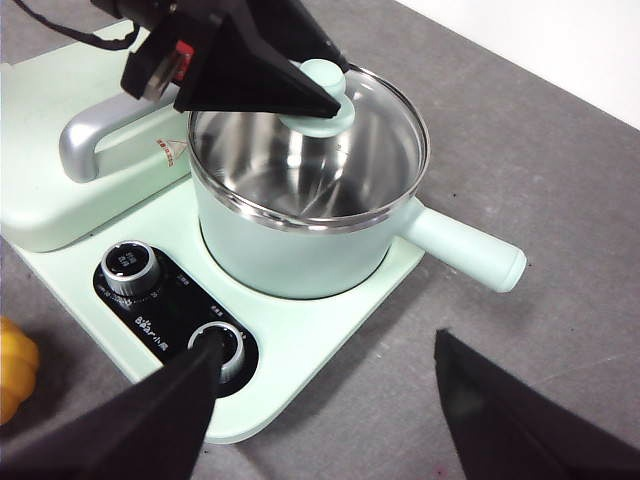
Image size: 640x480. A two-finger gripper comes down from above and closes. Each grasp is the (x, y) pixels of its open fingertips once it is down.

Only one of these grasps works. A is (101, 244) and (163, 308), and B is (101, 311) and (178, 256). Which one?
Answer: A

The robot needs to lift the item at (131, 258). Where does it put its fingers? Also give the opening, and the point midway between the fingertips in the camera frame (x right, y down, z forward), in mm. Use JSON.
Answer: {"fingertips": [[101, 241], [168, 309]], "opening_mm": 74, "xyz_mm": [-131, 24, 306]}

